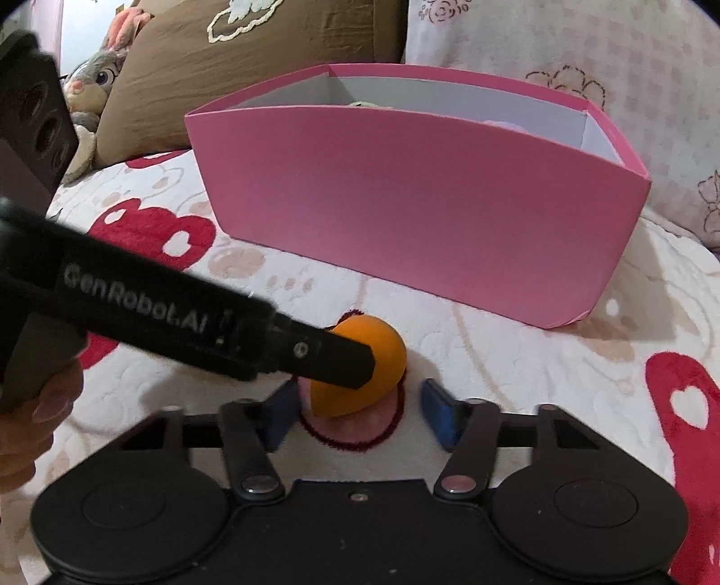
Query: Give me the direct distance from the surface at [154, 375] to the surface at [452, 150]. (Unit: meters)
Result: 0.199m.
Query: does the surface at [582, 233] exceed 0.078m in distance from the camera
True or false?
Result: True.
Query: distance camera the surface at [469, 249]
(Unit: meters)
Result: 0.167m.
